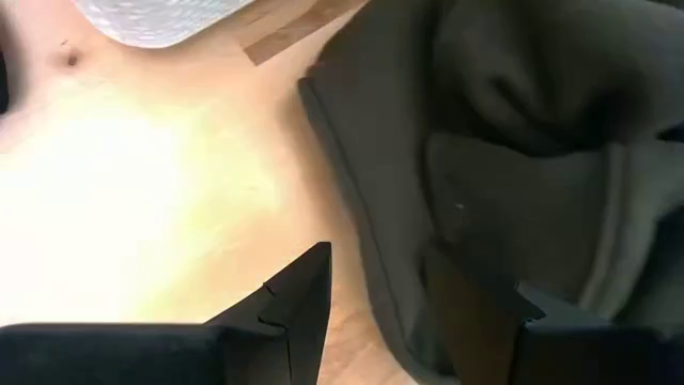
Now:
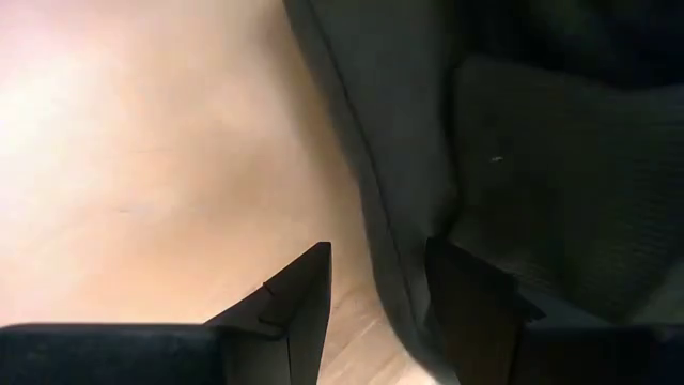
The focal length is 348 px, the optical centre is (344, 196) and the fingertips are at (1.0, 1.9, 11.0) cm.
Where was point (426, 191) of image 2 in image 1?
[411, 231]
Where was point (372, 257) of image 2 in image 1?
[368, 287]
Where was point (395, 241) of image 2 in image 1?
[387, 272]
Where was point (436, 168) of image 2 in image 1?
[419, 212]
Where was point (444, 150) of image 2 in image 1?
[424, 197]
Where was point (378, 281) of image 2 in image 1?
[374, 305]
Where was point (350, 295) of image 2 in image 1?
[350, 319]
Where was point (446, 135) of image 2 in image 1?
[425, 185]
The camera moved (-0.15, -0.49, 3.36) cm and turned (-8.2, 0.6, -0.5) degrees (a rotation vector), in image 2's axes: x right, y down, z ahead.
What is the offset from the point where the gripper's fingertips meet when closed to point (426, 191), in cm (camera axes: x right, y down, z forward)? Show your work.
Match in image 1: (411, 231)
Lens distortion: small
Corrected for the turn = (411, 231) rotated by (8.2, -0.6, 0.5) degrees = (407, 182)
Shift in x = 407 - 426 = -19 px
Pixels from centre = 407 - 344 = 63 px
Depth = (focal length * move right - pixels from centre * move ahead) / shift = (348 * (-0.15) - 63 * 3.36) / (-19) = (-52.2 - 211.68) / (-19) = -263.88 / (-19) = 13.9 cm
Right of the camera = (x - centre x) * depth / focal length = (426 - 344) * 13.9 / 348 = 3.3 cm
Down from the camera = (y - centre y) * depth / focal length = (191 - 196) * 13.9 / 348 = -0.2 cm
Offset = (right, down, depth) - fingertips = (3.3, -0.2, 13.9) - (1.0, 1.9, 11.0) = (2.3, -2.1, 2.9) cm
Between the fingers? no
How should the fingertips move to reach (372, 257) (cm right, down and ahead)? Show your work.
Match in image 1: (368, 287)
Lens distortion: small
Corrected for the turn = (368, 287) rotated by (8.2, -0.6, 0.5) degrees = (363, 236)
Shift in y = 236 - 257 = -21 px
Pixels from centre = 236 - 196 = 40 px
Depth = (focal length * move down - pixels from centre * move ahead) / shift = (348 * (-0.49) - 40 * 3.36) / (-21) = (-170.52 - 134.4) / (-21) = -304.92 / (-21) = 14.5 cm
Right of the camera = (x - centre x) * depth / focal length = (372 - 344) * 14.5 / 348 = 1.2 cm
Down from the camera = (y - centre y) * depth / focal length = (257 - 196) * 14.5 / 348 = 2.5 cm
Offset = (right, down, depth) - fingertips = (1.2, 2.5, 14.5) - (1.0, 1.9, 11.0) = (0.2, 0.6, 3.5) cm
Between the fingers? no
